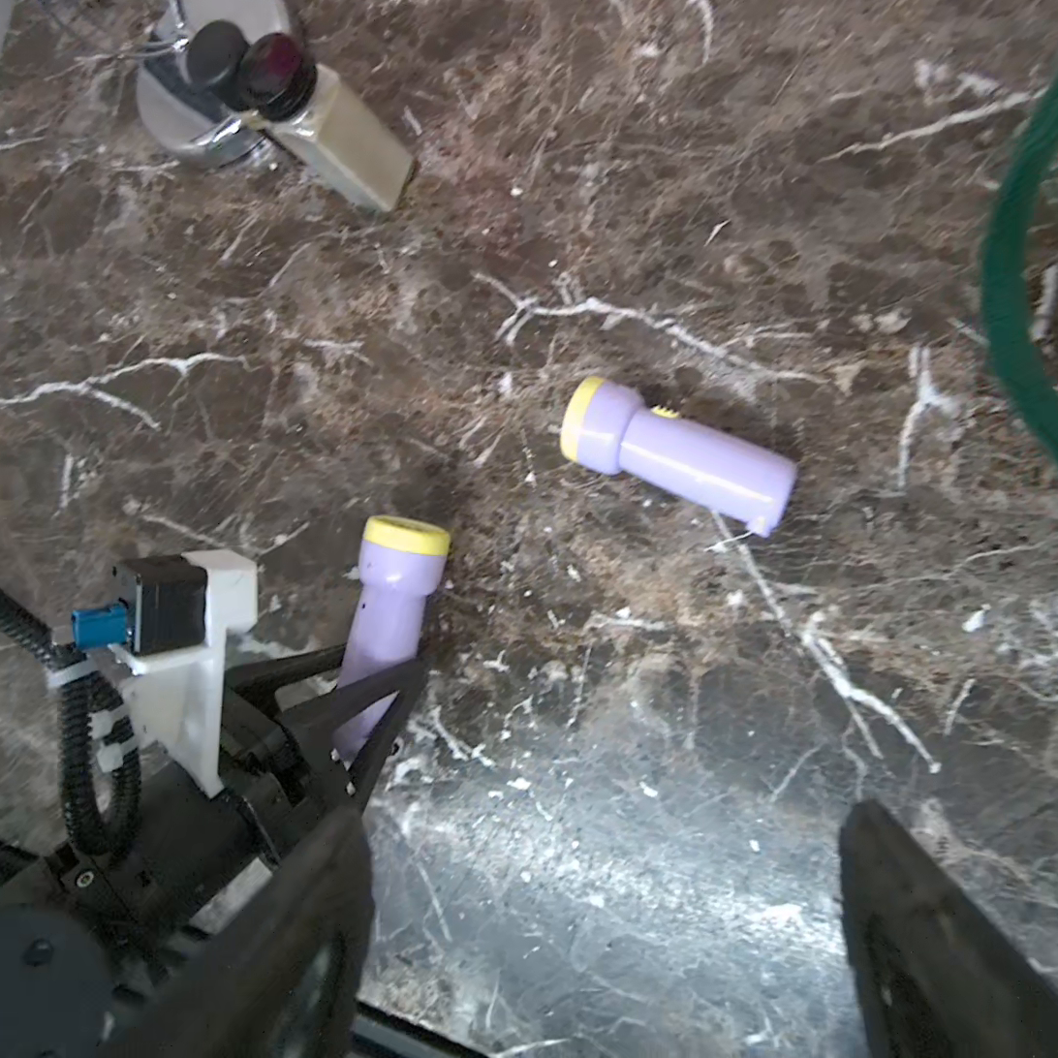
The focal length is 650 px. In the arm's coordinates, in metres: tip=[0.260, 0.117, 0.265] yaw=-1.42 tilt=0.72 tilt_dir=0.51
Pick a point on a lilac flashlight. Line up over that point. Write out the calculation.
Lilac flashlight: at (707, 466)
Where the gripper would land: (750, 681)
Gap right in the image ≈ -0.015 m
Gap up in the image ≈ 0.099 m
Image right, in the arm's axes = (cos(yaw), sin(yaw)) = (cos(-1.42), sin(-1.42)) = (0.150, -0.989)
Image up, in the arm's axes = (-sin(yaw), cos(yaw)) = (0.989, 0.150)
Move = gap right * image right + gap up * image up = -0.015 * (0.150, -0.989) + 0.099 * (0.989, 0.150) = (0.096, 0.030) m
Target = tip + move = (0.260, 0.117) + (0.096, 0.030) = (0.356, 0.147) m
Distance to move = sqrt(0.096^2 + 0.030^2) = 0.101 m
Lined up before moving (within 0.02 m)? 0.101 >= 0.02, so no
